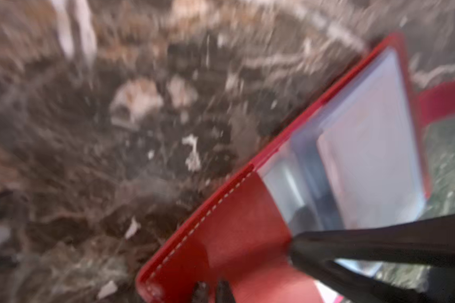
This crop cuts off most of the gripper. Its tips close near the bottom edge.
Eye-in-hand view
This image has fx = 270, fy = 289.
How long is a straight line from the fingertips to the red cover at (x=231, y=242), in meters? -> 0.02 meters.
